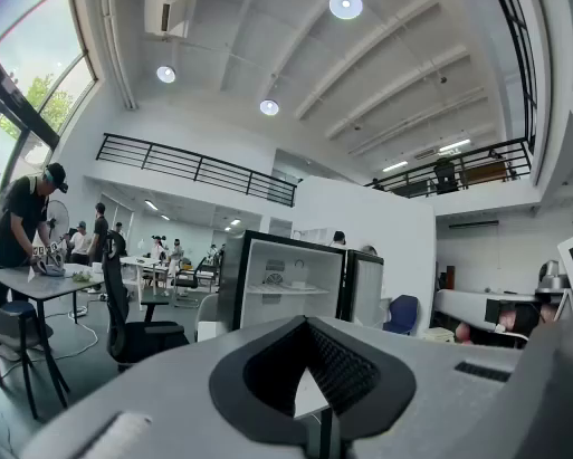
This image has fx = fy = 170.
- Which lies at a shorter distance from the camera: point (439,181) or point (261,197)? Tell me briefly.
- Going with point (439,181).
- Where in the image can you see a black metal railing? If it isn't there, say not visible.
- (199,165)
